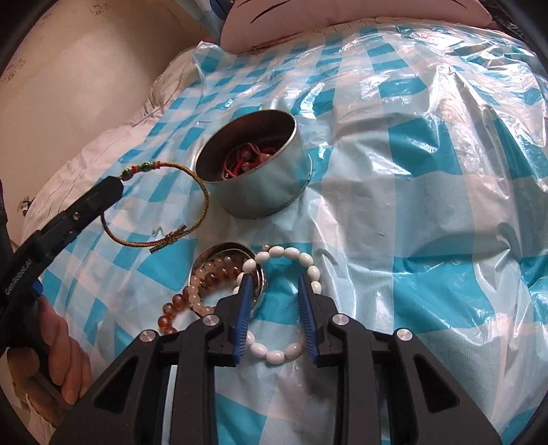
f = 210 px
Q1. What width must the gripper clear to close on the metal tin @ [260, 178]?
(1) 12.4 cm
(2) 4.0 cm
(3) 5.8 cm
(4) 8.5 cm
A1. (4) 8.5 cm

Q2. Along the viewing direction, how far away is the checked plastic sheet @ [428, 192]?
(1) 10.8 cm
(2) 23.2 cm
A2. (1) 10.8 cm

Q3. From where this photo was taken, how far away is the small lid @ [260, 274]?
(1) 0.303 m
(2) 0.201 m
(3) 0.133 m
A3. (3) 0.133 m

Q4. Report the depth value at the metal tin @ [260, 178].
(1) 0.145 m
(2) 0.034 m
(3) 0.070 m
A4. (1) 0.145 m

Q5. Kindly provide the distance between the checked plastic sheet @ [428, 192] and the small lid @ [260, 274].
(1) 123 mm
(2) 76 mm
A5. (1) 123 mm

